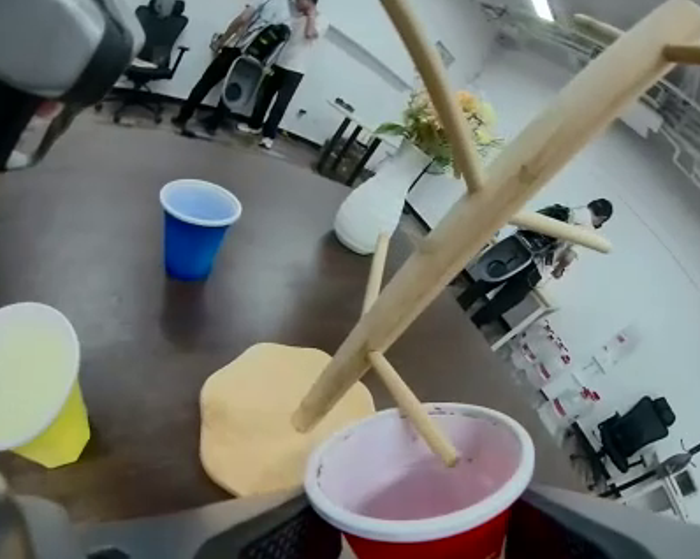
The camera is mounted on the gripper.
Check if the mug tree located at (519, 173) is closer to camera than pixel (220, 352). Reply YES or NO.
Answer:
YES
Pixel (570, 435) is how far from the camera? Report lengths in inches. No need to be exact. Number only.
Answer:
70
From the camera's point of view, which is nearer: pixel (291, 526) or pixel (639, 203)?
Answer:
pixel (291, 526)
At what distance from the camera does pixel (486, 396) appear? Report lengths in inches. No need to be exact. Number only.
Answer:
14
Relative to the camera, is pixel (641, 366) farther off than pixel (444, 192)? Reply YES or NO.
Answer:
NO
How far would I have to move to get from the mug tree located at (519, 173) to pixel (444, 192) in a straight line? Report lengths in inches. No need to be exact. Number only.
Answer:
154
